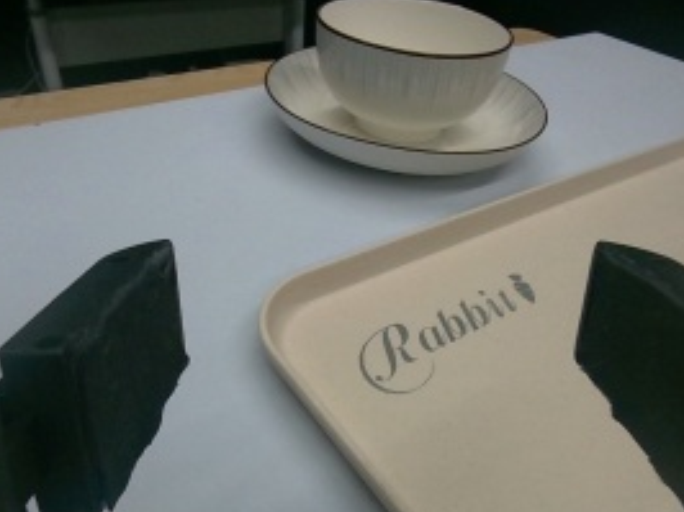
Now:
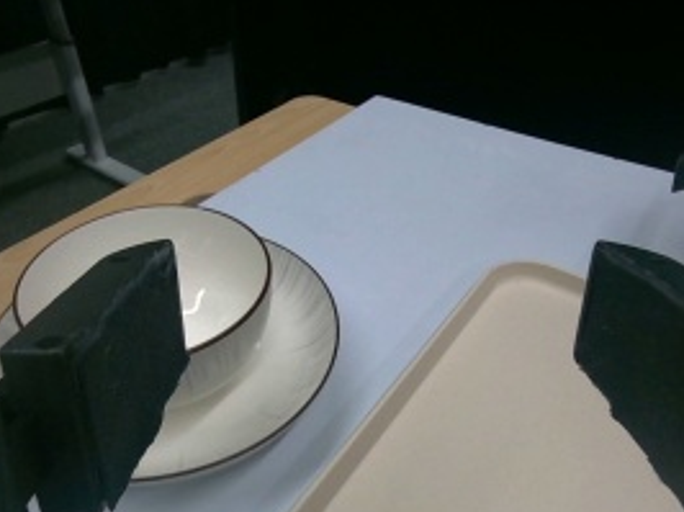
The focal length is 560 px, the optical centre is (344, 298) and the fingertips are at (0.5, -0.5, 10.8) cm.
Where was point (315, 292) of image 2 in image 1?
[529, 103]
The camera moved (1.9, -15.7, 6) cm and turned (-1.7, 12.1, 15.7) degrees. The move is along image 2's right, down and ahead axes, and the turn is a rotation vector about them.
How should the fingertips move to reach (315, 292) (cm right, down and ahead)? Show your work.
In image 1: (529, 103)
Lens distortion: small
Without the rotation = (529, 103) rotated by (1.7, -12.1, -15.7) degrees = (348, 66)
Shift in y = 66 - 292 = -226 px
Pixels from centre = 66 - 298 = -232 px
Depth = (focal length × move down - pixels from centre × move ahead) / shift = (560 × (-15.7) - (-232) × 6) / (-226) = (-8792 - (-1392)) / (-226) = -7400 / (-226) = 32.7 cm
Right of the camera = (x - centre x) × depth / focal length = (315 - 344) × 32.7 / 560 = -1.7 cm
Down from the camera = (y - centre y) × depth / focal length = (292 - 298) × 32.7 / 560 = -0.4 cm
From the fingertips = (right, down, depth) - fingertips = (-1.7, -0.4, 32.7) - (0.5, -0.5, 10.8) = (-2.2, 0.1, 21.9) cm
Between the fingers? no
